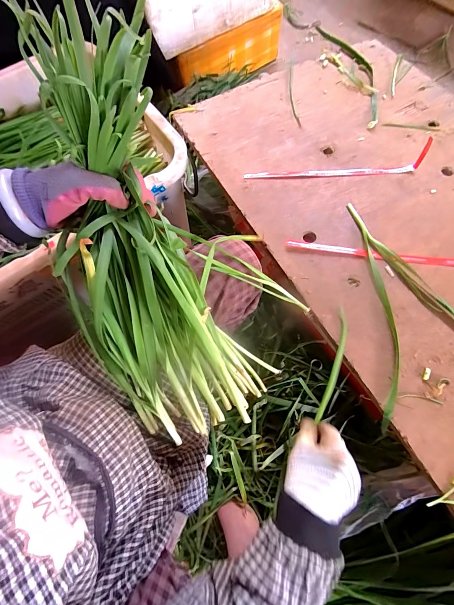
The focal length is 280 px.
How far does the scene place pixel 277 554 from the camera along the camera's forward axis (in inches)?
10.25

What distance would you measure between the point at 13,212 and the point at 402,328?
506 mm

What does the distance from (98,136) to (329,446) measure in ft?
1.35

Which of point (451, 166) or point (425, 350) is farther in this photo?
point (451, 166)

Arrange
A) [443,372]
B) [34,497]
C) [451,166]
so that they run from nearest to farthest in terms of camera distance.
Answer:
1. [34,497]
2. [443,372]
3. [451,166]

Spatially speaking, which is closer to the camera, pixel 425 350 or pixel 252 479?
pixel 425 350

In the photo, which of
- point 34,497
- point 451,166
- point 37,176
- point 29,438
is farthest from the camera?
point 451,166

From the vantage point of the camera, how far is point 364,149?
0.51 meters

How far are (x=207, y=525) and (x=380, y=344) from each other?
0.53m

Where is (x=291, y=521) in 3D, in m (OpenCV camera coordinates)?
(0.063, 0.216, 0.278)

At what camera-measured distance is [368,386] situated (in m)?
0.38

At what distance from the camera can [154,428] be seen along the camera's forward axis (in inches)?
14.33

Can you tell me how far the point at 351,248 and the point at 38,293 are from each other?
1.938 feet

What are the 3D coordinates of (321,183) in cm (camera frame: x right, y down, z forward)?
(16.3, -20.5, 48.8)

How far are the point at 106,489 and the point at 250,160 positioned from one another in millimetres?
519

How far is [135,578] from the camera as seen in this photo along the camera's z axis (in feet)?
0.98

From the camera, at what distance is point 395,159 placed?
0.50m

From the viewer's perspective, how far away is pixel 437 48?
44.54 inches

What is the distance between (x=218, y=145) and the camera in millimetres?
526

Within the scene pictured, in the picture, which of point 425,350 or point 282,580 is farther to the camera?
point 425,350

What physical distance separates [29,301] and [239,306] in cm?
45.8

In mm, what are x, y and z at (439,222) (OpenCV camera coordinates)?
(346, -130, 461)

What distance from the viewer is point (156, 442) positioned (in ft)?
1.21
